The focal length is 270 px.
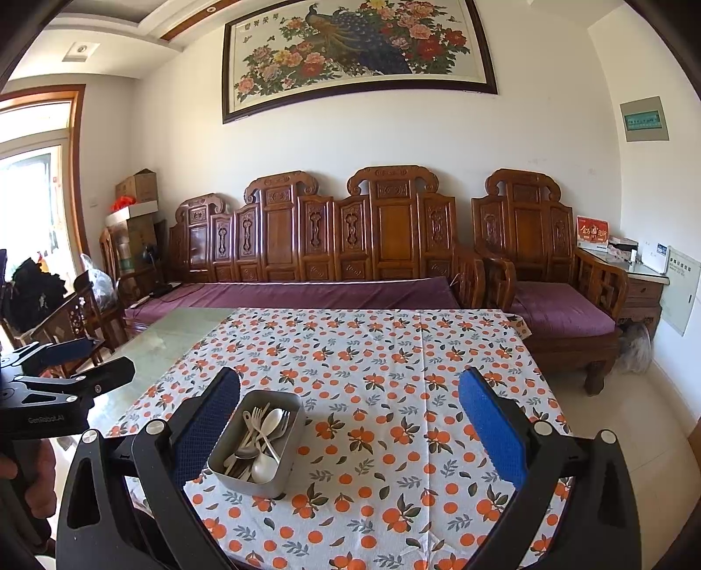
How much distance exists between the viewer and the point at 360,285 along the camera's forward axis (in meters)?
1.46

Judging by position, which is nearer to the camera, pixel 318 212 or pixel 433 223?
pixel 433 223

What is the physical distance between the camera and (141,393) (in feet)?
1.75

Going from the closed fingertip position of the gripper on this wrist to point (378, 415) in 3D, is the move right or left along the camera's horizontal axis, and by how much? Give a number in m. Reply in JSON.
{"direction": "right", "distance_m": 0.056}

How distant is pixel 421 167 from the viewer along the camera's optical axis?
135.0 cm

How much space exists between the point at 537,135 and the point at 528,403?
158.7 cm

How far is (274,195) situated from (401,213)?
2.601ft

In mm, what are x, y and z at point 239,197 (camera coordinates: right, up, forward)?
(-754, 679, 1672)

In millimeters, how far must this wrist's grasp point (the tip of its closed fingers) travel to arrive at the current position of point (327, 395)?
460

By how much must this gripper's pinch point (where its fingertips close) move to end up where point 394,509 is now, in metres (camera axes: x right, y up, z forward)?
(0.065, -0.273, 0.168)

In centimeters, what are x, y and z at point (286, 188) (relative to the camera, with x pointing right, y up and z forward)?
(-38.5, 66.5, 154.9)

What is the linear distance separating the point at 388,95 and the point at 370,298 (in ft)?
3.92

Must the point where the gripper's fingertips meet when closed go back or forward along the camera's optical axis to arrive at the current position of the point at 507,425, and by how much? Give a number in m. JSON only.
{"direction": "back", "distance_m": 0.058}

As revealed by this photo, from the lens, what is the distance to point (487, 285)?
1.04m

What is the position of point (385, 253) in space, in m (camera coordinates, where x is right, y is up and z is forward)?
(0.206, 0.237, 1.496)

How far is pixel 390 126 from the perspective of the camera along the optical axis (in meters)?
1.33

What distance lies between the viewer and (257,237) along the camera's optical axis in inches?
65.15

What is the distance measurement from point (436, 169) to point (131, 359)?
5.594ft

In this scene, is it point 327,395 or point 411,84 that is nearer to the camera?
point 327,395

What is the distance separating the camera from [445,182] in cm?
138.6

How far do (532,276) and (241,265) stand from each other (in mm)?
1844

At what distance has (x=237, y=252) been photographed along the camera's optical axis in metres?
1.70

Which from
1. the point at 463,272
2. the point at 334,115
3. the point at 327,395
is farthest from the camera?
the point at 334,115

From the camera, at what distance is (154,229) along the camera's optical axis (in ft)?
5.95

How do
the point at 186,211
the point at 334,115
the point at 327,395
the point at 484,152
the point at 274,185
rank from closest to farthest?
1. the point at 327,395
2. the point at 484,152
3. the point at 334,115
4. the point at 274,185
5. the point at 186,211

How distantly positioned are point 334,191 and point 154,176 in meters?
1.66
